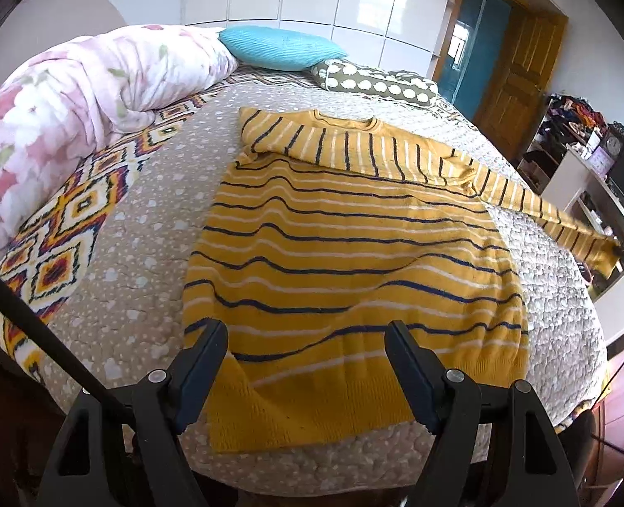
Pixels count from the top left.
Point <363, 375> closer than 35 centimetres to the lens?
Yes
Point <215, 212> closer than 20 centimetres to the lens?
No
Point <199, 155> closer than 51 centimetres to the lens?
Yes
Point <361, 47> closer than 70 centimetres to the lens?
No
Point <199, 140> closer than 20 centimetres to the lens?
No
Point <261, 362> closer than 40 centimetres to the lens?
Yes
